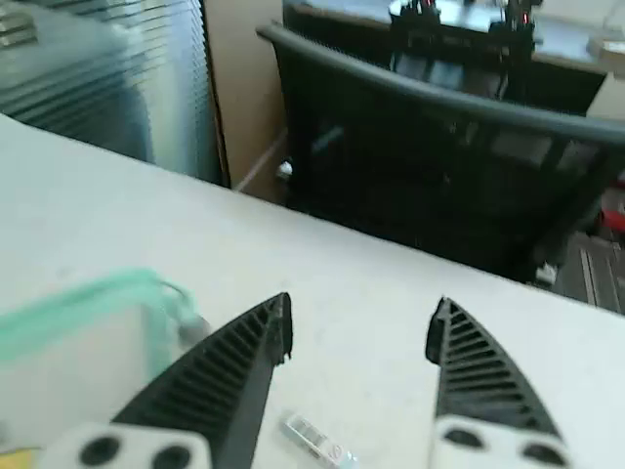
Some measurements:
The point at <365, 394> is it farther from camera than the point at <350, 284>? Answer yes or no.
Answer:
No.
Find the distance between the point at <349, 348> and the camera.
Answer:
0.408m.
How far off is the point at <27, 74> from the point at <244, 123>?
Answer:
0.553m.
How far off is the point at <27, 74> from whoever took this picture?
Answer:
0.762m.
If you measured from the camera, would the point at <244, 123> or the point at <17, 271> be closer?
Answer:
The point at <17, 271>.
